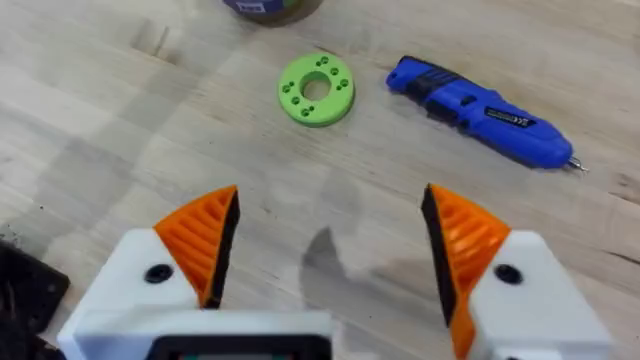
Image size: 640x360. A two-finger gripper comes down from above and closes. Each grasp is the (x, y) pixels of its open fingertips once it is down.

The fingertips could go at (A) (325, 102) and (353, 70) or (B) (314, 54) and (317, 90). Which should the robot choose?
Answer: B

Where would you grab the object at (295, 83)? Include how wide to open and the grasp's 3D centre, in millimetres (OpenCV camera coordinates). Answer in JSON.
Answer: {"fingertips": [[318, 92], [360, 80]], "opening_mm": 53, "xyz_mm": [18, -107, 442]}

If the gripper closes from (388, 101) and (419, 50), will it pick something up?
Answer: No

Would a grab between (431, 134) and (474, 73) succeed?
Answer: Yes

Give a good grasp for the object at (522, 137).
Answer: [[455, 139], [491, 87]]

